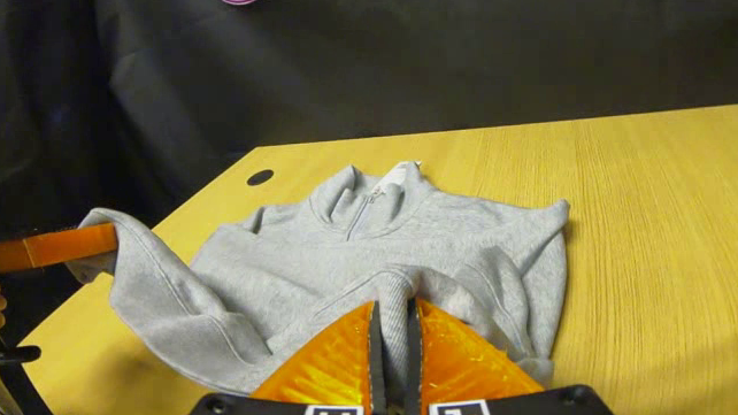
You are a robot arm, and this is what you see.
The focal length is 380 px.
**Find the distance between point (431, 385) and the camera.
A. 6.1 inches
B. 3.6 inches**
B. 3.6 inches

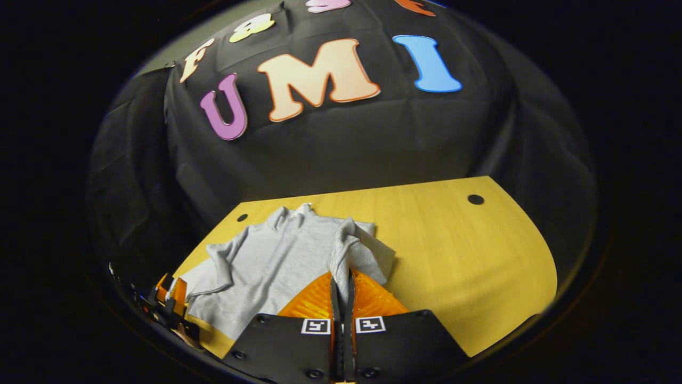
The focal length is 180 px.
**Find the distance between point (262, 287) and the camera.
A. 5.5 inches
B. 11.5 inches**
B. 11.5 inches

